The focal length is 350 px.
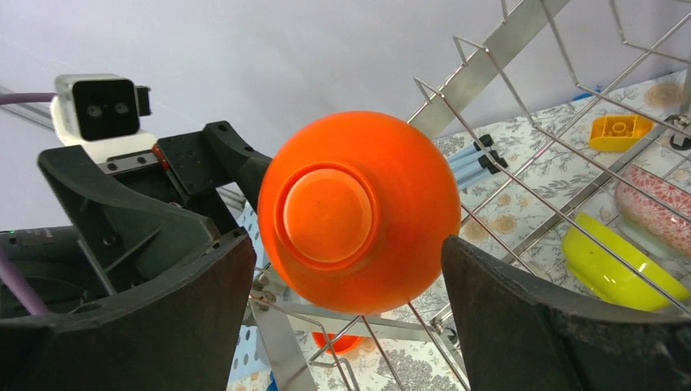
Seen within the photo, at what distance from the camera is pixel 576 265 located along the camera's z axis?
0.343m

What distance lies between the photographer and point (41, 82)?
1.876 ft

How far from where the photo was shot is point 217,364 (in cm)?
10.8

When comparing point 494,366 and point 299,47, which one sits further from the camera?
point 299,47

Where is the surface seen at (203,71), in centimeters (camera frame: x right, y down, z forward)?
(-21.8, -19.3, 52.5)

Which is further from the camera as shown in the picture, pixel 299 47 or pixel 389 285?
pixel 299 47

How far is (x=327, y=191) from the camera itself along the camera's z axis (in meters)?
0.151

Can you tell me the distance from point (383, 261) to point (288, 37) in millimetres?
396

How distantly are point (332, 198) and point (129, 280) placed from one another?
0.133m

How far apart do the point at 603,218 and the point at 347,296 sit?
0.424 metres

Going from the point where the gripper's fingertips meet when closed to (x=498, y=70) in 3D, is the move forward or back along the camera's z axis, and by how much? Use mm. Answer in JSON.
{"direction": "forward", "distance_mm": 57}

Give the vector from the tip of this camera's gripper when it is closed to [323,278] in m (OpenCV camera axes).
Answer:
(-0.011, 0.018, 0.013)

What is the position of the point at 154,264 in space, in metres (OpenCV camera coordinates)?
(-0.107, 0.036, 0.193)

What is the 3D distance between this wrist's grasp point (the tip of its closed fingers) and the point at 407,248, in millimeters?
28

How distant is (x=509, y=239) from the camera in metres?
0.500

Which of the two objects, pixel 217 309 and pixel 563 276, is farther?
pixel 563 276

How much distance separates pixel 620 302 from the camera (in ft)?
1.024

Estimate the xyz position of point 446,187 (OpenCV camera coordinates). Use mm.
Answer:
(46, -6, 167)

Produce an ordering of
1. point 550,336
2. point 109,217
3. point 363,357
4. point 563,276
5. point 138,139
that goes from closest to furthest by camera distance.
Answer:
1. point 550,336
2. point 109,217
3. point 138,139
4. point 563,276
5. point 363,357

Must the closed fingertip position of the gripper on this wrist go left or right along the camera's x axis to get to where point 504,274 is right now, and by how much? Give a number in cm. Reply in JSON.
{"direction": "right", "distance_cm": 4.4}

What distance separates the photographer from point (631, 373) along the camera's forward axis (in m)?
0.053

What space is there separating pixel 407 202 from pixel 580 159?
44.8cm

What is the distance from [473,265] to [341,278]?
0.220 feet

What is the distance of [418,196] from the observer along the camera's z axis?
0.156 metres

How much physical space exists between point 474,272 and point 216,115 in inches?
23.92

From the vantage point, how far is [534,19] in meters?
0.194

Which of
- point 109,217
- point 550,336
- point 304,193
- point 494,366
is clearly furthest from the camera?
point 109,217
